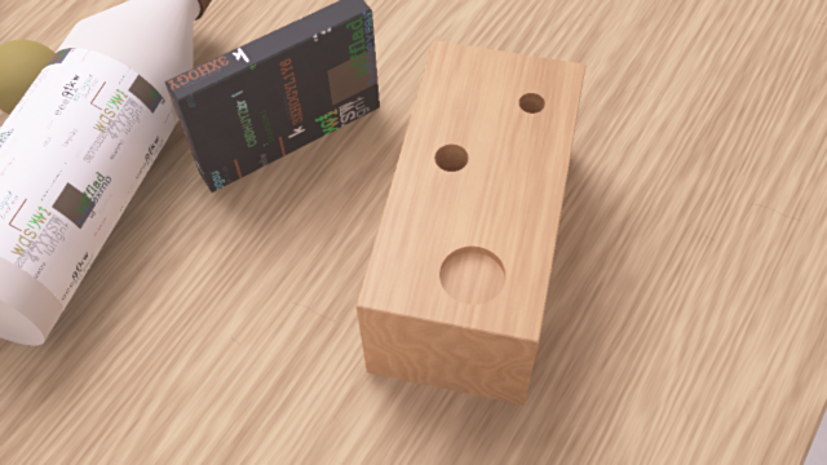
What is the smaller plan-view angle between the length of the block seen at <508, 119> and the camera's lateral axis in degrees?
77 deg.
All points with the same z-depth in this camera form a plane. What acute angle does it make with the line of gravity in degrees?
59 deg.
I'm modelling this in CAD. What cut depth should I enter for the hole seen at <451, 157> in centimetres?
1.7 cm.
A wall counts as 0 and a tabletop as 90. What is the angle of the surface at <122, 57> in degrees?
66 deg.
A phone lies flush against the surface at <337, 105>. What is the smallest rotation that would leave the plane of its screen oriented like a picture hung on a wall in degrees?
0 deg.
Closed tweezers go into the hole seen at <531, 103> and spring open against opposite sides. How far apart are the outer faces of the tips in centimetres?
1.1 cm.
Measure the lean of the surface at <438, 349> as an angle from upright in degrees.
0 deg.
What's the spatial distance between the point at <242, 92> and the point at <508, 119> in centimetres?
12.0 cm.
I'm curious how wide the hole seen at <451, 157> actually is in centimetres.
1.4 cm.
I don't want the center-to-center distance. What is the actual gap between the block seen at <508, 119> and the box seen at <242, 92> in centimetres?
3.0 cm.
